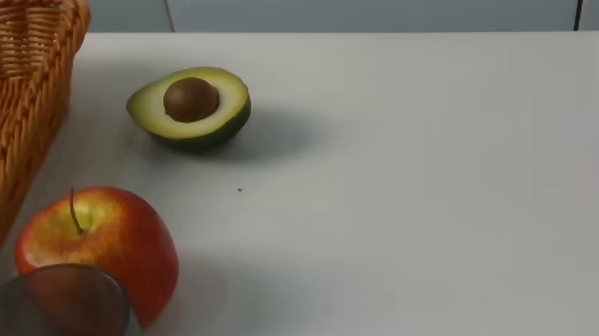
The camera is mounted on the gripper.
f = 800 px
- What does the halved avocado near (189, 106) measure across (centimetres)?
= 7.3
- As seen in the photo, which lies farther from the camera: the red apple near (100, 245) or the halved avocado near (189, 106)?
= halved avocado
